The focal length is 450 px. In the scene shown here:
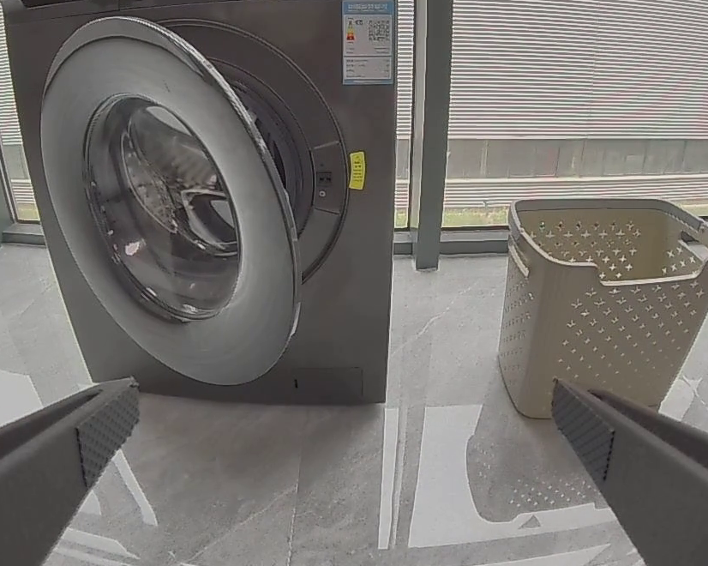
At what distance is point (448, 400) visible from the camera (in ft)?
2.897

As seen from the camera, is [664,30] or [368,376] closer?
[368,376]

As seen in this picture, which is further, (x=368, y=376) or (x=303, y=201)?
(x=368, y=376)

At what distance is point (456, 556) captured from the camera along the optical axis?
62.4 centimetres

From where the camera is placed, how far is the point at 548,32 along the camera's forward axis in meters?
1.035

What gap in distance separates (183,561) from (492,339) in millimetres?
750

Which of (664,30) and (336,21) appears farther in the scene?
(664,30)

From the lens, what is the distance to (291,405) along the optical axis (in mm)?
861

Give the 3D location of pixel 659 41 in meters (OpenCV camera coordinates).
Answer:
(0.930, -0.654, 1.044)

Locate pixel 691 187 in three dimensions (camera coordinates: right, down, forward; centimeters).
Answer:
(118.2, -26.4, 133.1)

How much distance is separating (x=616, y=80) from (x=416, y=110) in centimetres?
62.9

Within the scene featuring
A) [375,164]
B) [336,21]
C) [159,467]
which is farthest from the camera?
[159,467]

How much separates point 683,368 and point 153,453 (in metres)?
1.081

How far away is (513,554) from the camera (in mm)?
618

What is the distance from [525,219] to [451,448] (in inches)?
17.35

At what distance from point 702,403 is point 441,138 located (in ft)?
2.799

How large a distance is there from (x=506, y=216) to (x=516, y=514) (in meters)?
0.914

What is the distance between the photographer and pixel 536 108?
115.8 centimetres

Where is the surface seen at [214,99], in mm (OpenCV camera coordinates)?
(-130, -165, 377)

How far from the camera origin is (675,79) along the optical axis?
1.111m

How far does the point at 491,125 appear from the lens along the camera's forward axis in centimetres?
118.6

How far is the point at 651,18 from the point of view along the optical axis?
39.58 inches

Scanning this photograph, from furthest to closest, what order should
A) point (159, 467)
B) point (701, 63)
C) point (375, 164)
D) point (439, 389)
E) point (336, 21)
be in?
point (701, 63)
point (439, 389)
point (159, 467)
point (375, 164)
point (336, 21)
